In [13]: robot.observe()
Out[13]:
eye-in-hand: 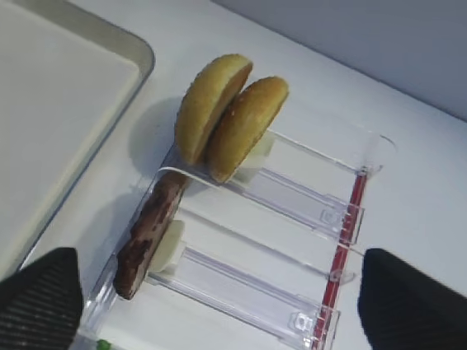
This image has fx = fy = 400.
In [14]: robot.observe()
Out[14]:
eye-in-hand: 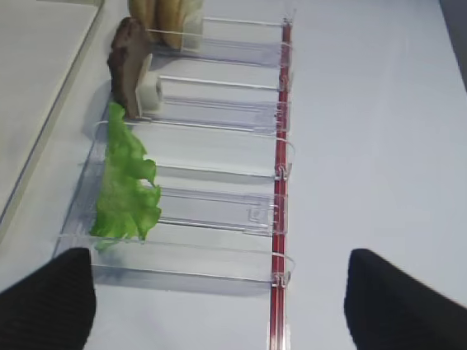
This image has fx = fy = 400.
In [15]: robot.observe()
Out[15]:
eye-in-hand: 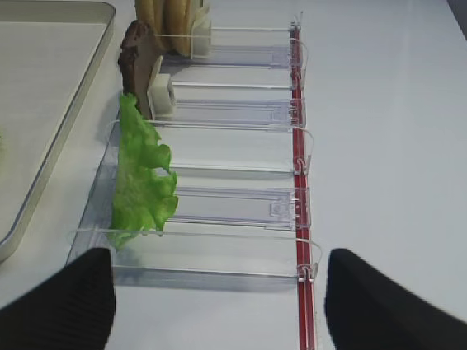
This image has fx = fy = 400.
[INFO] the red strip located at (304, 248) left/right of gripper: Right.
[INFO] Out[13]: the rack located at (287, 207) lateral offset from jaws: 6 cm right.
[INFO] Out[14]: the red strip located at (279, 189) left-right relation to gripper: Right.
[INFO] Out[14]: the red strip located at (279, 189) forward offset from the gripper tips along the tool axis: 25 cm.
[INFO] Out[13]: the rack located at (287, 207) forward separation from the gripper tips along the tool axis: 23 cm.
